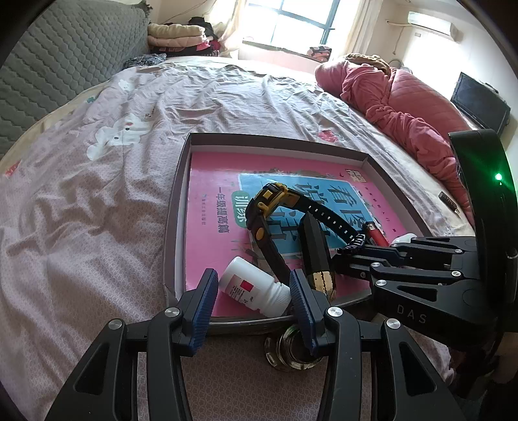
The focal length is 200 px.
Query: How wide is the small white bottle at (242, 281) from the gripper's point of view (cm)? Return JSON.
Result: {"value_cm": 2.5}
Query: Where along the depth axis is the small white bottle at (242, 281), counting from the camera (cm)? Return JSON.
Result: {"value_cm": 12.2}
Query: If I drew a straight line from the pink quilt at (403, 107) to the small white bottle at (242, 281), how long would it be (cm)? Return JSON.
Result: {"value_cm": 99.3}
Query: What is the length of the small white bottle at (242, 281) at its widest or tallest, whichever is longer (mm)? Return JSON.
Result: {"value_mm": 46}
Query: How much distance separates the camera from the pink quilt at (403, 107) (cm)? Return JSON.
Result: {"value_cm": 59.8}
